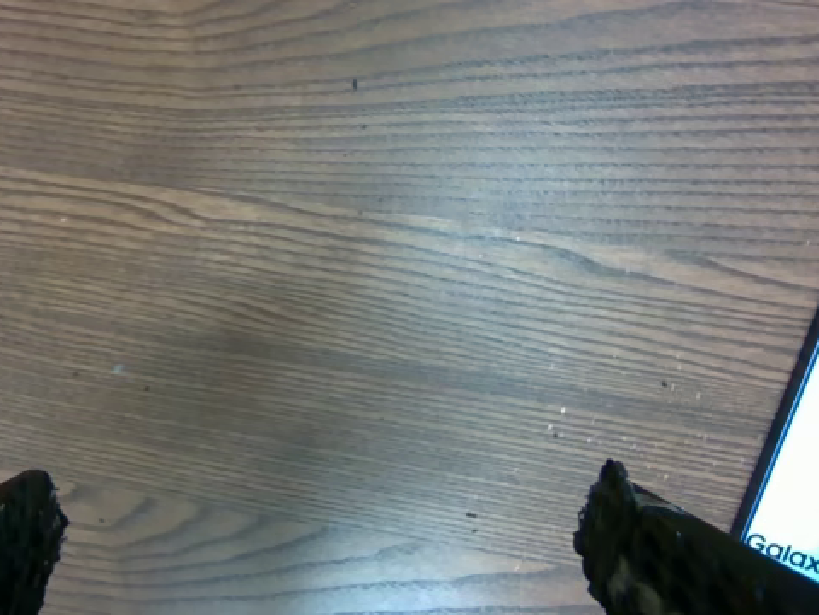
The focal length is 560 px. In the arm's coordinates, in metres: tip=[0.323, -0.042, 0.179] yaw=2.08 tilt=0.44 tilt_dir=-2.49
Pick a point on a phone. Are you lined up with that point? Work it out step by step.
Phone: at (804, 520)
Going straight down, the gripper lands at: (352, 367)
Error right in the image ≈ 0.217 m
Error up in the image ≈ -0.069 m
Image right, in the arm's axes = (cos(yaw), sin(yaw)) = (cos(2.08), sin(2.08)) = (-0.487, 0.873)
Image up, in the arm's axes = (-sin(yaw), cos(yaw)) = (-0.873, -0.487)
Move = error right · image right + error up · image up = 0.217 · (-0.487, 0.873) + (-0.069) · (-0.873, -0.487) = (-0.045, 0.223) m
New position = tip + move = (0.323, -0.042) + (-0.045, 0.223) = (0.278, 0.181) m
Distance to move = √((-0.045)² + 0.223²) = 0.227 m
Lined up (within 0.02 m)? 0.227 ≥ 0.02, so no
